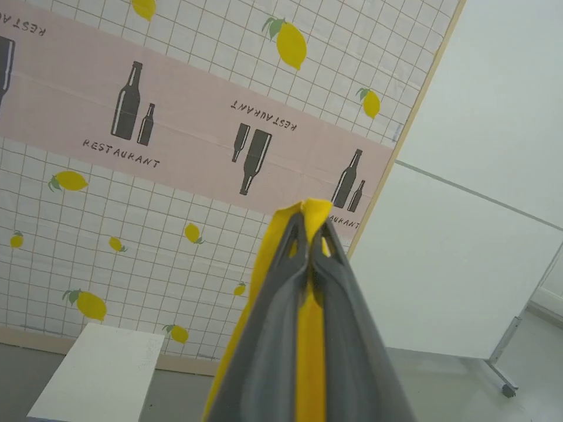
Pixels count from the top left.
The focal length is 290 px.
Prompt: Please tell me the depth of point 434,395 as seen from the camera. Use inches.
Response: Around 47.8 in.

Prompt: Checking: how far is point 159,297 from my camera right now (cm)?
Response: Around 84.4 cm.

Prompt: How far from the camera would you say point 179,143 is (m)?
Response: Around 0.705 m.

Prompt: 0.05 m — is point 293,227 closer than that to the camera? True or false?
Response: False.

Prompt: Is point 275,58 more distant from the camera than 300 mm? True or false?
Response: True.

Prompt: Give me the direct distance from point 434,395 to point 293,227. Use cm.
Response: Around 153.2 cm.

